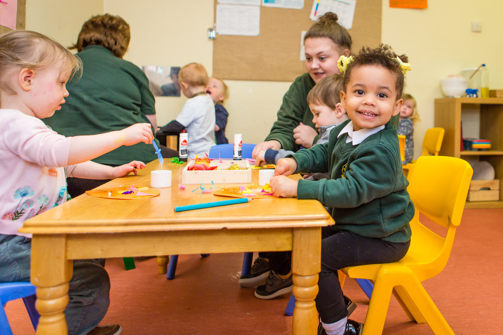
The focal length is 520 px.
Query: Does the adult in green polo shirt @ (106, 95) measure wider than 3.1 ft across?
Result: No.
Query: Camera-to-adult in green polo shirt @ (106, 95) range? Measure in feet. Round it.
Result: 7 ft.
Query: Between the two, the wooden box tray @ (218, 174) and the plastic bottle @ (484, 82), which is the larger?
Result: The plastic bottle.
